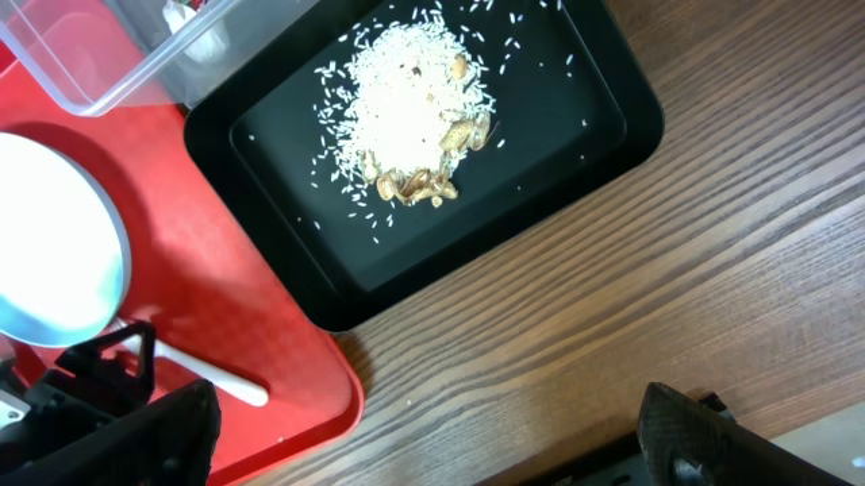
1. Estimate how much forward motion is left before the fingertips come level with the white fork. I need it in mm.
About 224 millimeters.
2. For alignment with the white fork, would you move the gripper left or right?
Left!
